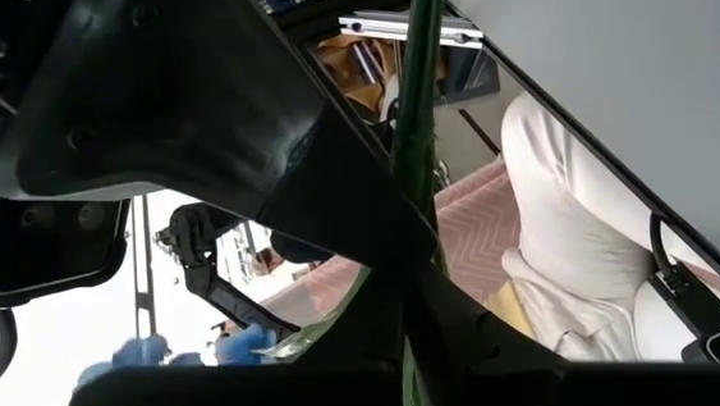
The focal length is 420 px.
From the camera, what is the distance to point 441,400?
7.0cm

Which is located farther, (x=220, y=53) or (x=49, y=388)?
(x=49, y=388)

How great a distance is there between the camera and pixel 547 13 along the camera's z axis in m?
0.29

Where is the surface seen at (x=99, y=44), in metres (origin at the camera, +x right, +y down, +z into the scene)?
(-0.043, -0.026, 0.068)

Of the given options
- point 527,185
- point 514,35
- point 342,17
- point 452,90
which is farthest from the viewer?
point 452,90

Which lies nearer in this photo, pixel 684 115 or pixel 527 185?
pixel 684 115

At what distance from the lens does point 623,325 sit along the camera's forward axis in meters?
0.56

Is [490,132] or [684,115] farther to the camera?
[490,132]

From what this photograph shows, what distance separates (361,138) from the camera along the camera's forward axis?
0.266ft

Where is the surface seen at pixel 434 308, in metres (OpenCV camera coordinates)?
(0.014, 0.019, 0.075)

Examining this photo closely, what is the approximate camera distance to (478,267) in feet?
6.08

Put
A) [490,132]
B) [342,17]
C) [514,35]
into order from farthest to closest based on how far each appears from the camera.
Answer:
[490,132] → [342,17] → [514,35]

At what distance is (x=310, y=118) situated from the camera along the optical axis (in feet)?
0.24

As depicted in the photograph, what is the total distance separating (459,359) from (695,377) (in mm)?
31

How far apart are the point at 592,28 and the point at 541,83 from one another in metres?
0.07

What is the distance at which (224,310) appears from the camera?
0.60 m

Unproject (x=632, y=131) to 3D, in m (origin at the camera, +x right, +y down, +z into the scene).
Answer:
(0.170, -0.045, 0.255)

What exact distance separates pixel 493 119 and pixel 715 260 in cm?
196.9

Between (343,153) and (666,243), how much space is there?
0.27 metres

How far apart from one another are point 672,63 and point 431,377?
0.23 metres

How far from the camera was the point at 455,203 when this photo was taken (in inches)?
74.27

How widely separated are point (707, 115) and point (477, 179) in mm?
1813

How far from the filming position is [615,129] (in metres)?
0.27
